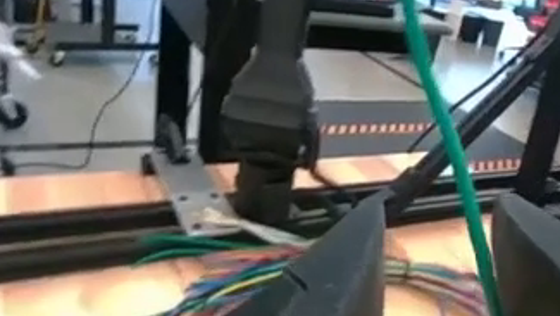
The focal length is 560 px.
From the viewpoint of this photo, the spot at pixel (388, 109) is 3.25 m away.
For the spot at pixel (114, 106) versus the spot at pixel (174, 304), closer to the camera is the spot at pixel (174, 304).
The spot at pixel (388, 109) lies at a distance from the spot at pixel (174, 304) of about 2.90 m.
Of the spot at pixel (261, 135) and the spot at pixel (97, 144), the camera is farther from the spot at pixel (97, 144).
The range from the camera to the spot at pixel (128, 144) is 2.42 m.
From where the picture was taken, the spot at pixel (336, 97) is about 3.39 m away.
